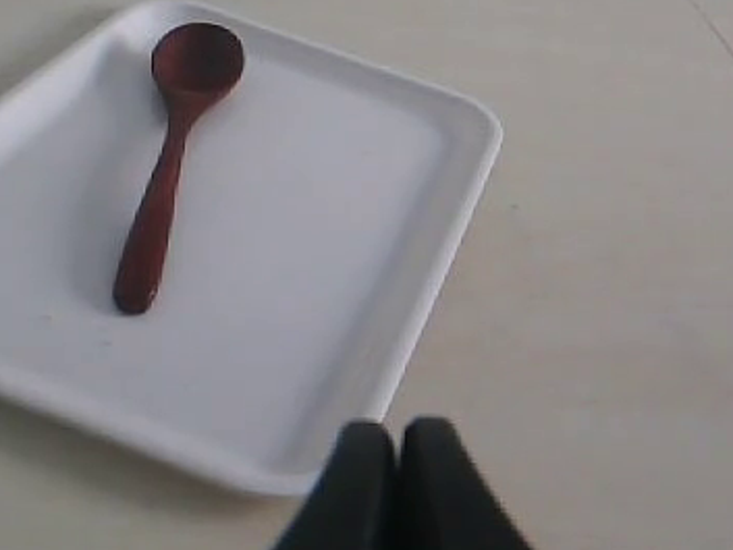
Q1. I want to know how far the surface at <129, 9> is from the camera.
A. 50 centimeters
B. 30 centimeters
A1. A

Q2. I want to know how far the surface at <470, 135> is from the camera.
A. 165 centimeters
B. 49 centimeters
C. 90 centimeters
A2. B

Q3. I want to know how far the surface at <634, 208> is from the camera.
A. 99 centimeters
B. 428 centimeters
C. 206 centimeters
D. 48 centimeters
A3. D

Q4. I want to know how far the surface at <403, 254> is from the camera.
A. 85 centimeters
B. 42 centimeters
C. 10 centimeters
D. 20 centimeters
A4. B

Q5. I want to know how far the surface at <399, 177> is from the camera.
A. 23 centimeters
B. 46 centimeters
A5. B

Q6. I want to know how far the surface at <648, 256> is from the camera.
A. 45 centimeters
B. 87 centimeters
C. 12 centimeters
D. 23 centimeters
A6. A

